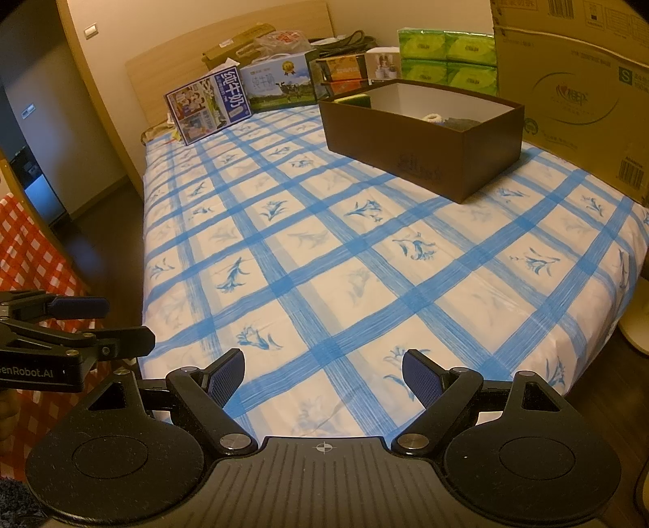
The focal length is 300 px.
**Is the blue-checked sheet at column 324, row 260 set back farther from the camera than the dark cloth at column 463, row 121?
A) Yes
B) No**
B

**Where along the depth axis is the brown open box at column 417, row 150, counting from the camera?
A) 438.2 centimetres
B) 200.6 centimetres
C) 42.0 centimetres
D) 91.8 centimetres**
C

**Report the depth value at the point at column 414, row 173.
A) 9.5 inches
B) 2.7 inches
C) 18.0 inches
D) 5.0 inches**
C

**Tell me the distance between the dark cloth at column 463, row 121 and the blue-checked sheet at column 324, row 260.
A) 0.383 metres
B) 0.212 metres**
A

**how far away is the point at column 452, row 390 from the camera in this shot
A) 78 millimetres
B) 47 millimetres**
A

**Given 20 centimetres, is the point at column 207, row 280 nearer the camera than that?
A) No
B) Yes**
A

